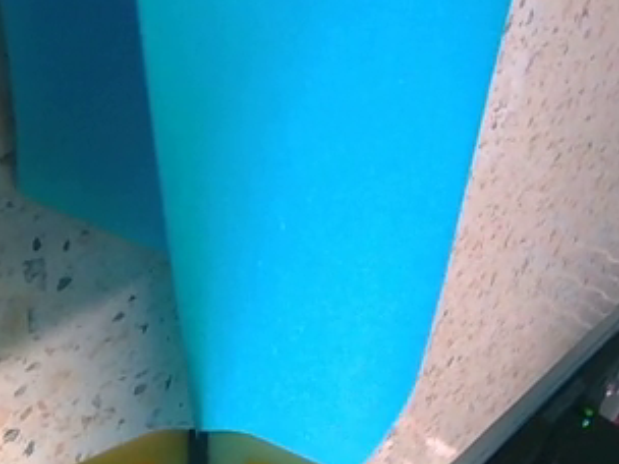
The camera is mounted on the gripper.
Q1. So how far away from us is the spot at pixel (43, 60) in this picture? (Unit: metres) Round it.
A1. 0.07 m

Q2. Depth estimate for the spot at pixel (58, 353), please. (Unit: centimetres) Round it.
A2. 10 cm

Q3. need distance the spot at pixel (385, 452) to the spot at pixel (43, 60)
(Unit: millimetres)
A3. 205 mm

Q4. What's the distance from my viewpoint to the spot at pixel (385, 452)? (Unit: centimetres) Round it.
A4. 25 cm

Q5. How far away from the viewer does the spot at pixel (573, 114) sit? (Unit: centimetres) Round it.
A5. 23 cm

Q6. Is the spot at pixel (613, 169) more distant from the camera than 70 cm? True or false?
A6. False

